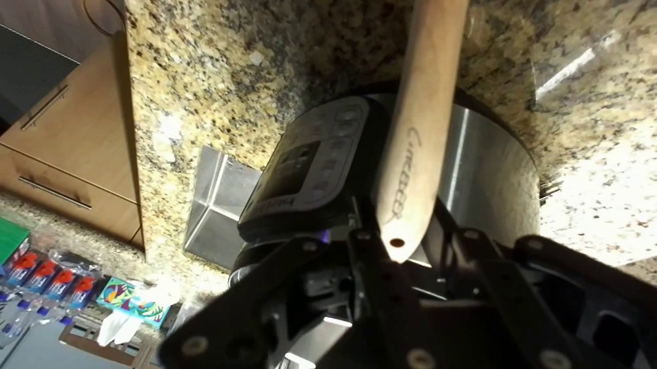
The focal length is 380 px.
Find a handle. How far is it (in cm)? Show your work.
Location: (426, 113)
Opposite edges: (392, 122), (447, 134)
Apparent span = √((447 - 392)² + (134 - 122)²) = 56 px
Physical span ≈ 2.2 cm
Depth = focal length · physical span / apparent span = 380 · 2.2 / 56 = 14.9 cm
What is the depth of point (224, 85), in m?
0.398
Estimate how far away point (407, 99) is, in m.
0.148
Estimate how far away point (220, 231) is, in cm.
98.9
